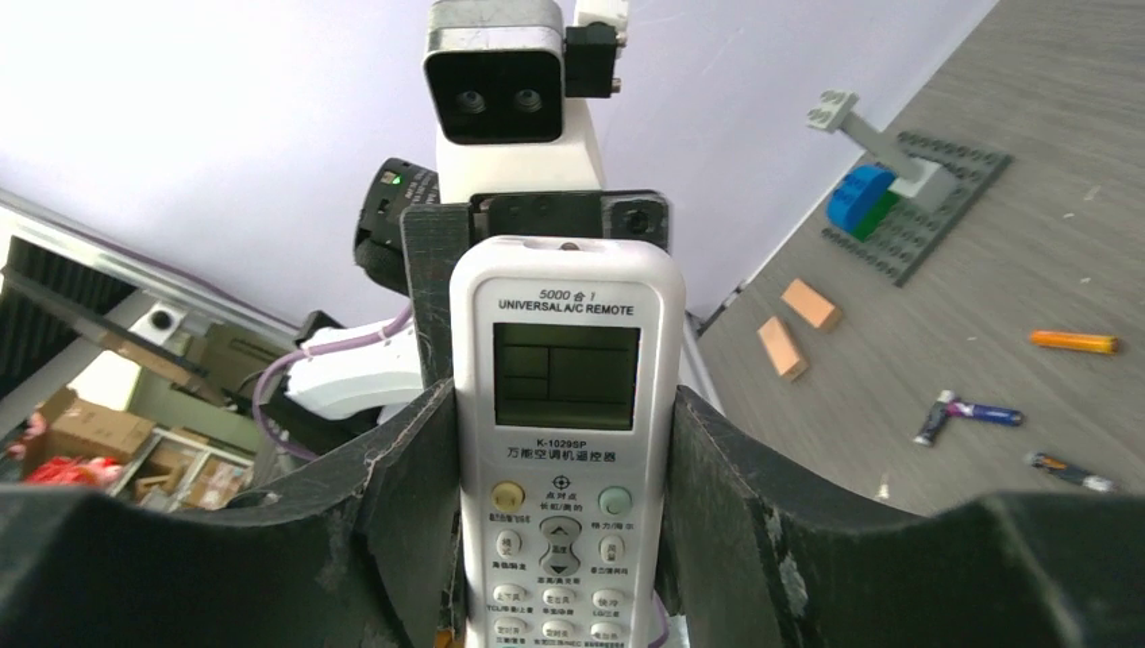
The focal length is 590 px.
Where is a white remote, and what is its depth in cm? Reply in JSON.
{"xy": [566, 304], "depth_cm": 11.7}
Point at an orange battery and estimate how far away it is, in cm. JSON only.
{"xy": [1047, 338], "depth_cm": 36.5}
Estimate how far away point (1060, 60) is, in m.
0.457
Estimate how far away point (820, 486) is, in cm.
8.1
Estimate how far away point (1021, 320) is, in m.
0.391
